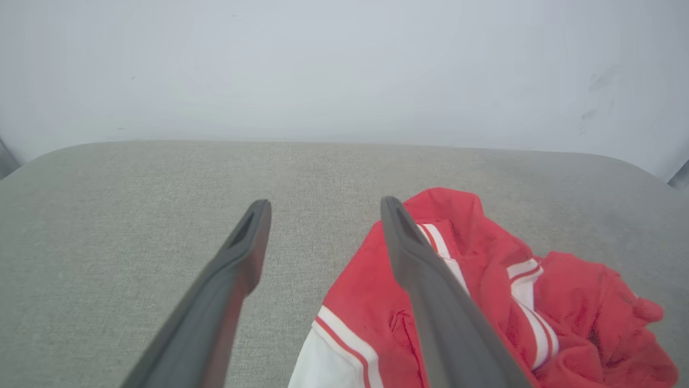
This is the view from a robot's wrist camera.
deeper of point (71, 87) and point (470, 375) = point (71, 87)
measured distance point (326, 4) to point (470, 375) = 23 inches
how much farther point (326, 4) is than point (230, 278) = 17 inches
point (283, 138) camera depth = 25 inches
